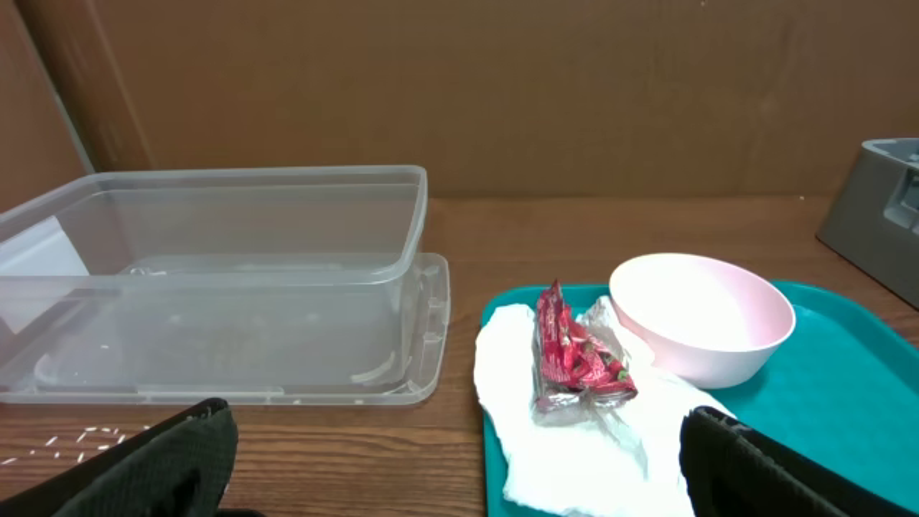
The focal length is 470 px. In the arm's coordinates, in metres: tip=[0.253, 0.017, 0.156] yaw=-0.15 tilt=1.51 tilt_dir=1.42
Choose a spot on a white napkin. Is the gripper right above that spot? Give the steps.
White napkin: pixel (576, 474)
Where the gripper would land: below the image
Error right in the image ≈ 0.061 m
Error up in the image ≈ 0.093 m
Image right, in the arm's axes = (cos(yaw), sin(yaw)) = (cos(-0.15), sin(-0.15)) = (0.989, -0.149)
Image up, in the arm's axes = (-sin(yaw), cos(yaw)) = (0.149, 0.989)
Move = error right × image right + error up × image up = 0.061 × (0.989, -0.149) + 0.093 × (0.149, 0.989) = (0.074, 0.083) m
Target = tip + move = (0.253, 0.017) + (0.074, 0.083) = (0.327, 0.100) m
Length of the move = √(0.074² + 0.083²) = 0.111 m
Lined up (within 0.02 m)? 0.111 ≥ 0.02, so no
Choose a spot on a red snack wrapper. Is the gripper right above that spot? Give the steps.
Red snack wrapper: pixel (582, 374)
Where the gripper would land: below the image
Error right in the image ≈ 0.076 m
Error up in the image ≈ 0.157 m
Image right, in the arm's axes = (cos(yaw), sin(yaw)) = (cos(-0.15), sin(-0.15)) = (0.989, -0.149)
Image up, in the arm's axes = (-sin(yaw), cos(yaw)) = (0.149, 0.989)
Move = error right × image right + error up × image up = 0.076 × (0.989, -0.149) + 0.157 × (0.149, 0.989) = (0.099, 0.144) m
Target = tip + move = (0.253, 0.017) + (0.099, 0.144) = (0.352, 0.161) m
Length of the move = √(0.099² + 0.144²) = 0.175 m
Lined up (within 0.02 m)? 0.175 ≥ 0.02, so no
